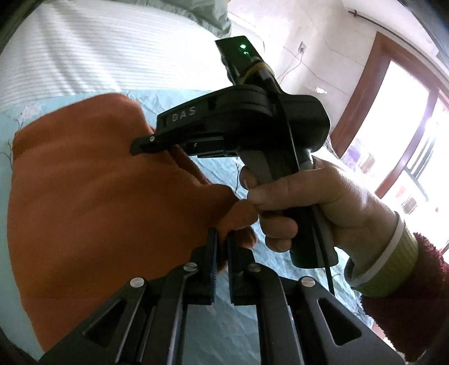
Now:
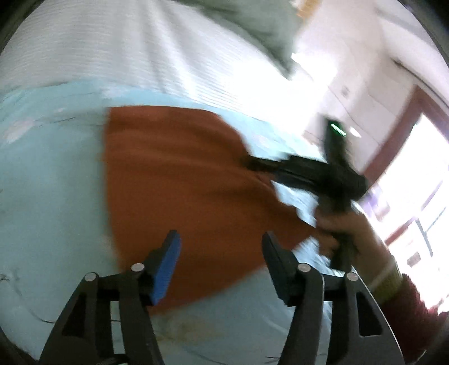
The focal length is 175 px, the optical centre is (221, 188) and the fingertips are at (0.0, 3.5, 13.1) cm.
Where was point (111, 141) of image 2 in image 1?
[14, 169]
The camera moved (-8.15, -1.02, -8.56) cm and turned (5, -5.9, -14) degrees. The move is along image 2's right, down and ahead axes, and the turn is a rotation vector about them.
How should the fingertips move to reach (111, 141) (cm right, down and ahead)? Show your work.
Same point in image 1: (14, 169)
Lens distortion: too large to triangulate
Estimated depth ≈ 22.8 cm
Right of the camera ≈ -17.3 cm
Down from the camera ≈ -7.4 cm
Offset = (right, down, depth) − fingertips = (-17.3, -7.4, 22.8) − (0.0, 3.5, 13.1) = (-17.3, -10.9, 9.7) cm
If I closed now, would that point be between the fingertips? no
